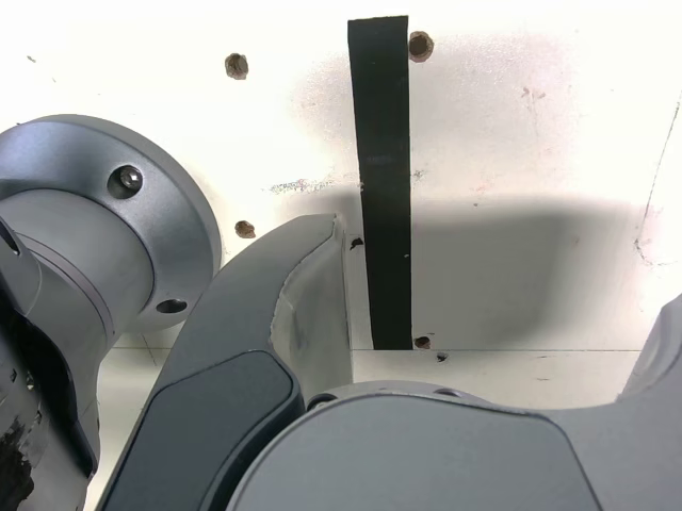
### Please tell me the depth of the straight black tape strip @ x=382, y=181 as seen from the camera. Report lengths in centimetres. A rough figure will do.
17

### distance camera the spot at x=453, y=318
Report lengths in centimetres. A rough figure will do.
20

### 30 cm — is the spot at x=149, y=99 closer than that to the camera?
Yes.

